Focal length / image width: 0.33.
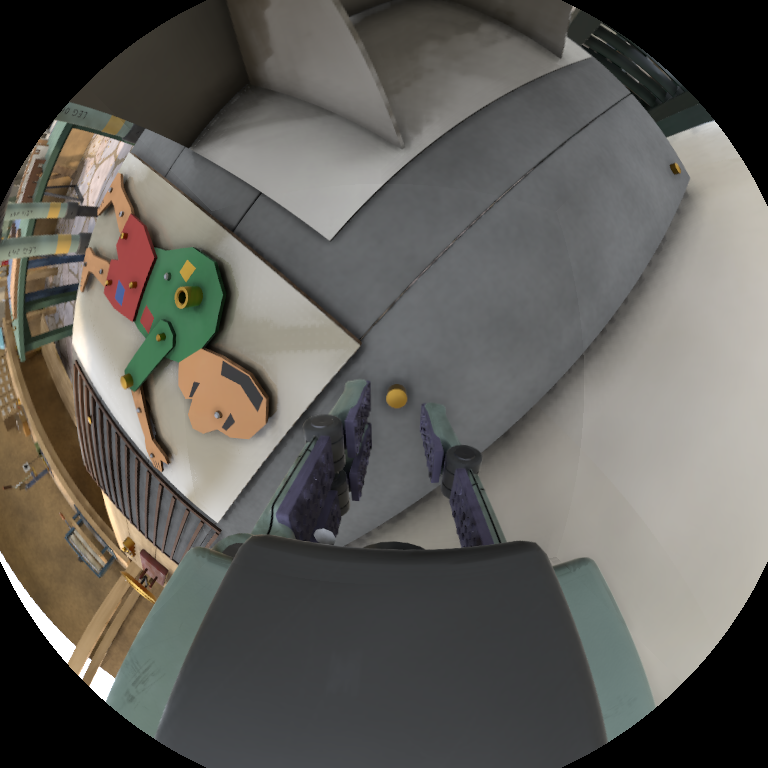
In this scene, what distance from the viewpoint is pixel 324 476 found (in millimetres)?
78

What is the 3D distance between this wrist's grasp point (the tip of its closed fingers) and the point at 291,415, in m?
0.09

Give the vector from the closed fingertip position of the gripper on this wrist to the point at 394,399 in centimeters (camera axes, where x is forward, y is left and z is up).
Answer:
(3.9, -0.1, 1.5)

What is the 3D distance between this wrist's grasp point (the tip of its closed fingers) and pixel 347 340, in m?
0.07

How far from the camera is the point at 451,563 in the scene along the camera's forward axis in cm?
1.8

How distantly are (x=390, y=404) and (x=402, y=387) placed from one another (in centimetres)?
1.4

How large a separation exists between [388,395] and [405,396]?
0.01 meters

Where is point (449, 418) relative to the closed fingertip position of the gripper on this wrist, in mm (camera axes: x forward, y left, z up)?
(55, -43, -1)

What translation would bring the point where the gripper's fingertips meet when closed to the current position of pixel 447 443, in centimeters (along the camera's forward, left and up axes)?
(-2.7, -2.1, 0.0)

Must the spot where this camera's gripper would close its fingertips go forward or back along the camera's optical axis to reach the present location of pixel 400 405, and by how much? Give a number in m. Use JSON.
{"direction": "forward", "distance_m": 0.041}

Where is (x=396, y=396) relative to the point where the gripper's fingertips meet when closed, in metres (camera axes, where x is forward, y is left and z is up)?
(0.038, -0.002, 0.017)

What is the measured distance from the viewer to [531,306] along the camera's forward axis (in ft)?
0.50

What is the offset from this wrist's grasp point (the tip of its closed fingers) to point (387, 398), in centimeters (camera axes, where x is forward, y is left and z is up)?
(4.1, 0.4, 1.5)

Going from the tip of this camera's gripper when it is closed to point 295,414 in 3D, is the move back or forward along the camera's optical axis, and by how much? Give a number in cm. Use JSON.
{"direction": "forward", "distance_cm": 5.0}

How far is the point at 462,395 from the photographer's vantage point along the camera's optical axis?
0.18 m

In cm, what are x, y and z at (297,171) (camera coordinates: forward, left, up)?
(12.6, 6.0, 14.7)

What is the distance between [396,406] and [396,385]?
15 millimetres

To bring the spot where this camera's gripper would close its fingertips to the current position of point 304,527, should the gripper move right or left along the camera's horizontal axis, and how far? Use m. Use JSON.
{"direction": "left", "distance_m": 0.027}

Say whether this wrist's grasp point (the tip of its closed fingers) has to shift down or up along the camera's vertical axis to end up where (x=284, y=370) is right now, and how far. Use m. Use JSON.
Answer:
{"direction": "up", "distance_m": 0.034}

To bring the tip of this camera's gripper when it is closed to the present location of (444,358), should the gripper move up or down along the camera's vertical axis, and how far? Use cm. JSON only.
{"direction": "up", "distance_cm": 4.2}
